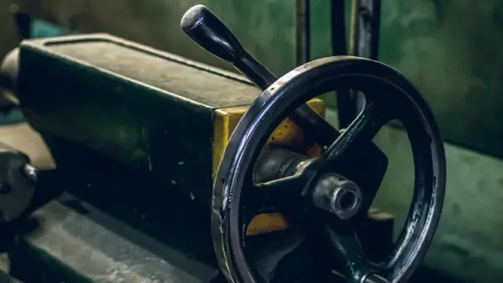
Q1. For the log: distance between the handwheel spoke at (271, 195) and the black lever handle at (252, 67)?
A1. I'd say 0.12 meters.

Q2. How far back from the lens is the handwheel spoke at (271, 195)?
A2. It's roughly 1.49 meters from the lens.

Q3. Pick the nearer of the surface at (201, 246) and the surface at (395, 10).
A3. It's the surface at (201, 246).

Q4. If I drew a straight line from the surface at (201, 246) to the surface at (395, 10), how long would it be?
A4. Just about 0.49 meters.

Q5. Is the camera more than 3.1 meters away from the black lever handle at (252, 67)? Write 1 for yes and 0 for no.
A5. 0

